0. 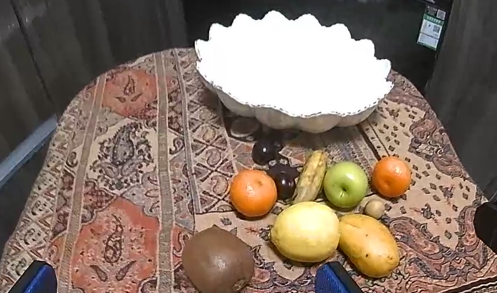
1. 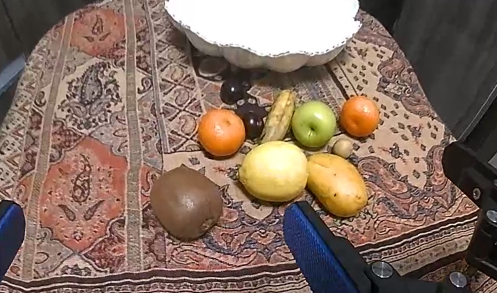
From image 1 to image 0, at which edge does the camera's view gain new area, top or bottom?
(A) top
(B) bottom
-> (A) top
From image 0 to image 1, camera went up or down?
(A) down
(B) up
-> (A) down
